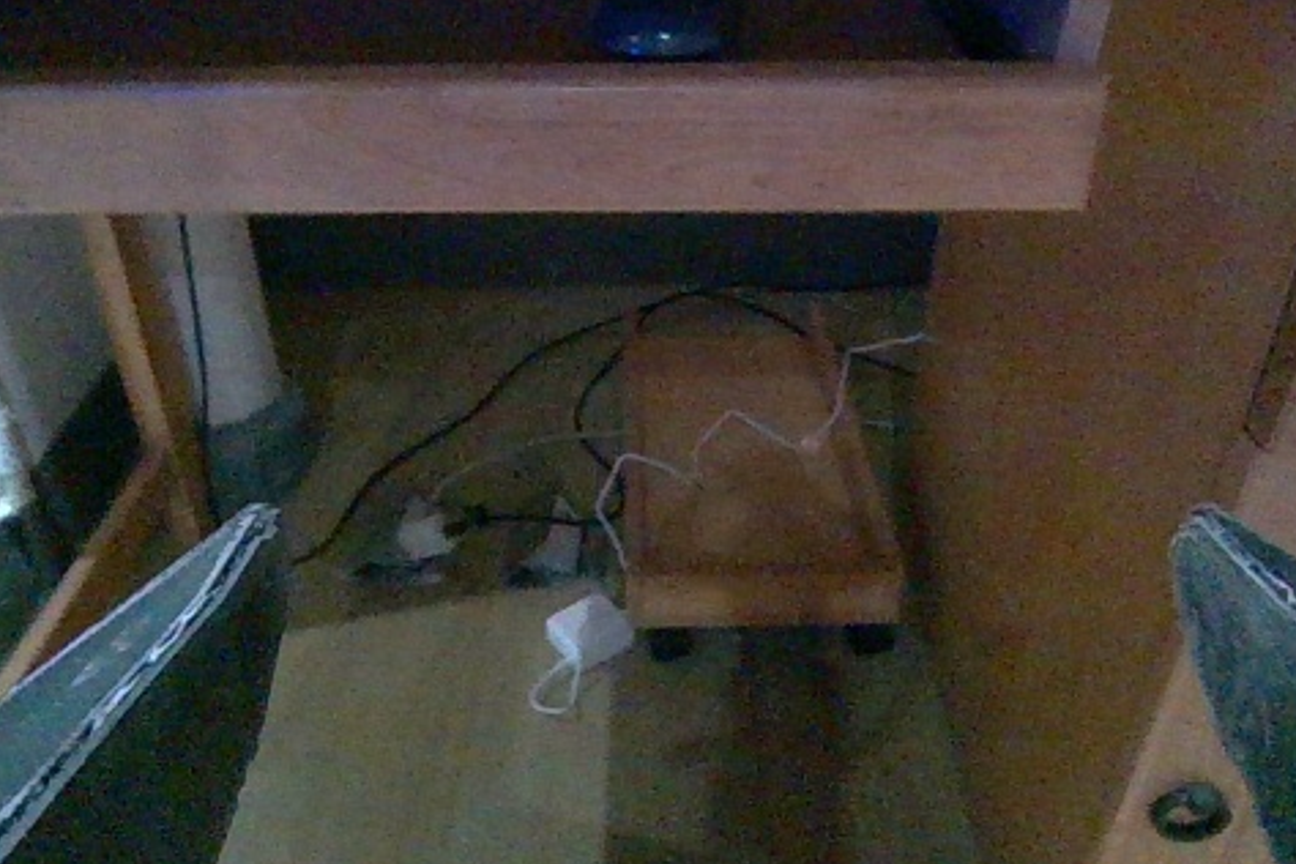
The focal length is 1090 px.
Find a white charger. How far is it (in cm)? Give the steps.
Position in the image: (578, 632)
Opposite edges: (529, 696), (614, 607)
Size in the image = sqrt((614 - 529)**2 + (696 - 607)**2) = 123 px
Real size ~ 11.4 cm
Distance from the camera = focal length * real size / size in the image = 1090 * 11.4 / 123 = 101.0 cm
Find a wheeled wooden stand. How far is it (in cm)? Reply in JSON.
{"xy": [753, 498], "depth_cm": 107.6}
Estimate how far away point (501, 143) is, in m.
0.367
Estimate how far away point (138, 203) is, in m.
0.378
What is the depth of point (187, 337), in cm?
110.7
